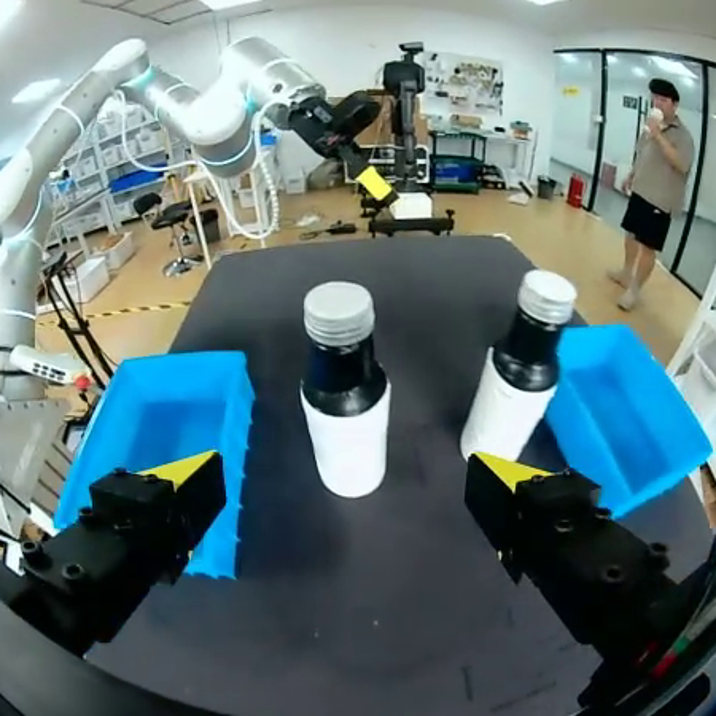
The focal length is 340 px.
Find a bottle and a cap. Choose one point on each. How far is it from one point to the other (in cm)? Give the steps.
Bottle: at (344, 385), depth ≈ 20.5 cm
Cap: at (338, 306), depth ≈ 18.6 cm
Gap in the image plane ≈ 4.7 cm
Depth gap = 20.5 - 18.6 = 1.9 cm
Straight-line distance = √(gap in the image plane² + depth gap²) = √(4.7² + 1.9²) = 5.1 cm
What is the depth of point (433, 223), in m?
2.452
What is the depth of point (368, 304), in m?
0.187
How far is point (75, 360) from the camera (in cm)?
42.6
